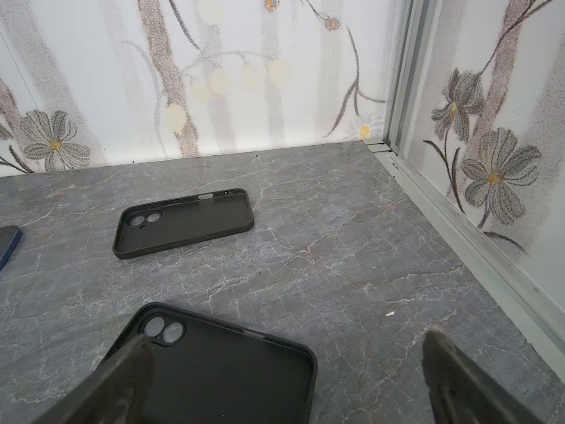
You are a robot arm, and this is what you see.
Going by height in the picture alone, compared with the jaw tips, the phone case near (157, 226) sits higher.
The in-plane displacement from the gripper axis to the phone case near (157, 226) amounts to 14.4 centimeters left and 8.2 centimeters down.
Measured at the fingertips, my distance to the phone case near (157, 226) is 26.2 centimeters.
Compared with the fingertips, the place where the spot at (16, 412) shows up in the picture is lower.
